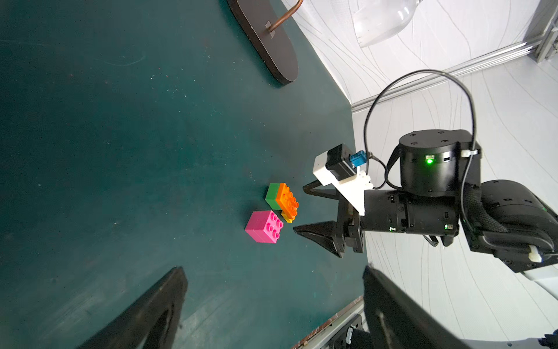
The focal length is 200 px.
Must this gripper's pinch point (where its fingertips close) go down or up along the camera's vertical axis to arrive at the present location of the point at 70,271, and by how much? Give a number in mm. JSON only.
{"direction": "down", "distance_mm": 20}

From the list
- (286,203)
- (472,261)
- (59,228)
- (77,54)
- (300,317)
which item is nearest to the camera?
(59,228)

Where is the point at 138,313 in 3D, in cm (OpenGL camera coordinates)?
(-4.7, -4.5, -6.6)

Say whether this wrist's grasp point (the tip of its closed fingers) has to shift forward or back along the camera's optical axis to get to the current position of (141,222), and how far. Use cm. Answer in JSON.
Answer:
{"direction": "forward", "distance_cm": 8.7}

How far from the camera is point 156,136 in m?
0.204

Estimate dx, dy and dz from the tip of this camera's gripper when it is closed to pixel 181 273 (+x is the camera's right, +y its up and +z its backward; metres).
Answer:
(-0.045, 0.004, 0.003)

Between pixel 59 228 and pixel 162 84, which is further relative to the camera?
pixel 162 84

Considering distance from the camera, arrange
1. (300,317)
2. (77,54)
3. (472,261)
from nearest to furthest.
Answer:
1. (77,54)
2. (300,317)
3. (472,261)

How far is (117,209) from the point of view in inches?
6.68

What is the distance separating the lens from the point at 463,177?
20.8 cm

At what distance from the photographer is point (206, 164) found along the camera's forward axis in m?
0.246

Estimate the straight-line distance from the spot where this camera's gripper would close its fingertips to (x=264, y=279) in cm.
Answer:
22.3

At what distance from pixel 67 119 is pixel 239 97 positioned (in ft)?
0.665

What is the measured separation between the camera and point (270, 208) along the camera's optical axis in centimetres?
32.6

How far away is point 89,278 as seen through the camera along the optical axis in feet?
0.492

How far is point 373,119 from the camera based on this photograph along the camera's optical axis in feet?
2.675

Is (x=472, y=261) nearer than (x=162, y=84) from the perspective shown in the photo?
No

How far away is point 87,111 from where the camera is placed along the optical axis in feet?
0.538

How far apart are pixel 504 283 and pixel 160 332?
83.8 centimetres

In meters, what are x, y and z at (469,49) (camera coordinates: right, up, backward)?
(0.632, 0.365, -0.638)

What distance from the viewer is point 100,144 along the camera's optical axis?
16.7 centimetres

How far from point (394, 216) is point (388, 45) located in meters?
0.612

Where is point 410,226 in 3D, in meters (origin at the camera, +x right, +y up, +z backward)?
(0.170, -0.069, -0.249)

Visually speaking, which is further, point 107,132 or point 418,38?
point 418,38

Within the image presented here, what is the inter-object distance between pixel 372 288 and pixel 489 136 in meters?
0.878

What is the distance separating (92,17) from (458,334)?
0.964m

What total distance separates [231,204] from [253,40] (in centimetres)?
27.9
